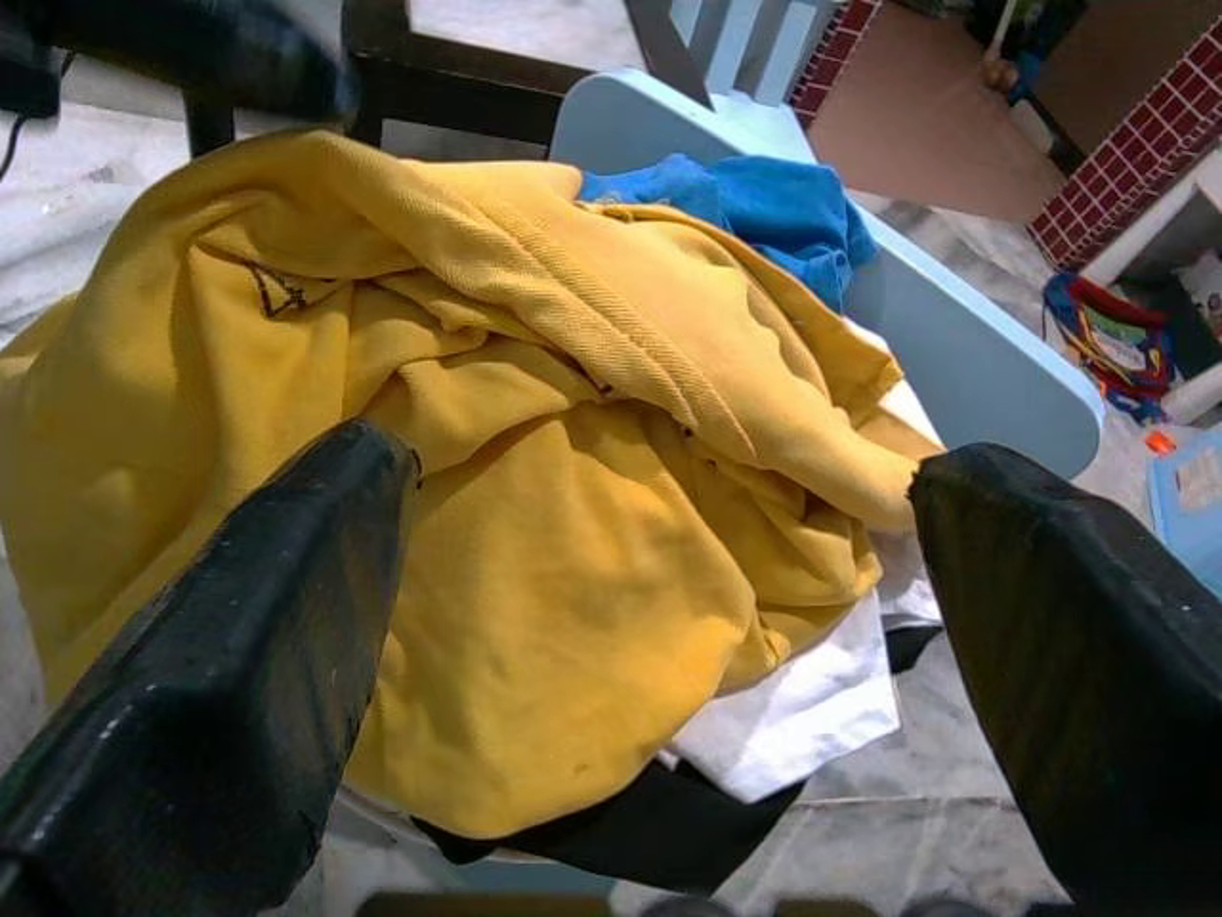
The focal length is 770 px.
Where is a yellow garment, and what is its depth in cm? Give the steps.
Position in the image: (655, 440)
Edge pixels: (22, 334), (844, 611)
Size in the image = √((844 - 22)² + (611 - 334)²) = 867 px
True size ≈ 26.6 cm
Depth = focal length × true size / size in the image = 770 × 26.6 / 867 = 23.6 cm
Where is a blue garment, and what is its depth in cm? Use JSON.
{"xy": [791, 211], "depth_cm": 39.7}
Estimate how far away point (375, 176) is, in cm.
19.1
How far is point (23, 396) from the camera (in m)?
0.200
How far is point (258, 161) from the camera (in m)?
0.192
